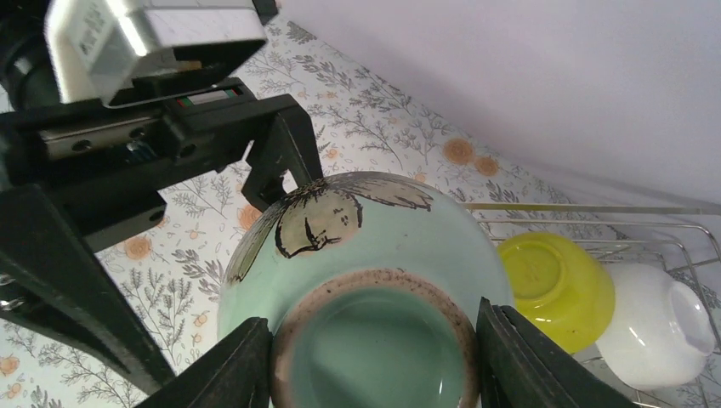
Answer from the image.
closer to viewer the spot at [296, 322] vs the yellow-green bowl seen at [557, 285]: spot at [296, 322]
range the white bowl seen at [655, 323] to the mint bowl seen at [374, 247] (inches): 12.2
the white bowl seen at [655, 323] z distance from camera (inches): 11.3
